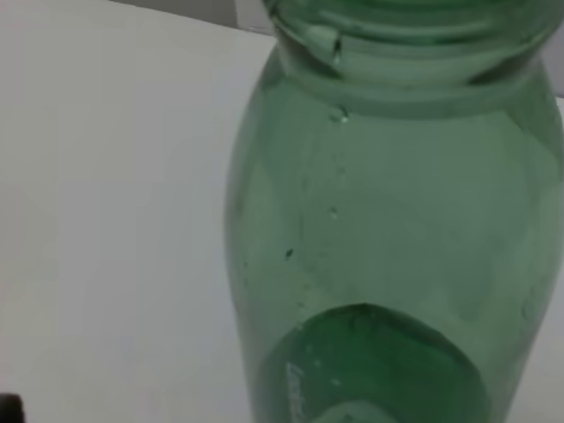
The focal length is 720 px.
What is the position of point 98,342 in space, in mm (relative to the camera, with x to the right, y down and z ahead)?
(-80, 57, 313)

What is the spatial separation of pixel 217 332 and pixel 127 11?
289 mm

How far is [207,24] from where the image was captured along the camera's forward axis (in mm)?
506

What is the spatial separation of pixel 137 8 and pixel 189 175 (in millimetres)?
183

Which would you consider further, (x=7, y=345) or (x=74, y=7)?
(x=74, y=7)

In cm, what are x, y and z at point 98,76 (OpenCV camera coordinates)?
(-11.5, -8.5, 46.0)

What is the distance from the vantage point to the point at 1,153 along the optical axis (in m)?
0.405

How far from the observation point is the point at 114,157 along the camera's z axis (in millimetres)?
404

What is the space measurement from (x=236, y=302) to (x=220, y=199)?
6.9 centimetres

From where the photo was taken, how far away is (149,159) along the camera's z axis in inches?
15.86

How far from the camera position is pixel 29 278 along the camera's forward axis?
34.0cm

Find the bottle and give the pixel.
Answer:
[408, 252]

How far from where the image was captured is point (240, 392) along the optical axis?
296 millimetres

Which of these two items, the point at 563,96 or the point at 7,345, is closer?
the point at 7,345

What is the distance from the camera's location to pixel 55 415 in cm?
28.7

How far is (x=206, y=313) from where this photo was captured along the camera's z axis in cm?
32.6
